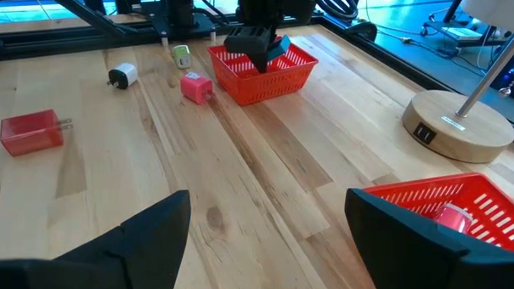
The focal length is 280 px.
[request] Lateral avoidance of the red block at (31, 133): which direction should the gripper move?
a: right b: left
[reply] a
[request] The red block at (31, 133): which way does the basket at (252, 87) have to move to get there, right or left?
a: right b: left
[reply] b
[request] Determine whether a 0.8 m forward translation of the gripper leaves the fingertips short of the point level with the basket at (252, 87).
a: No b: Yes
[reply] a
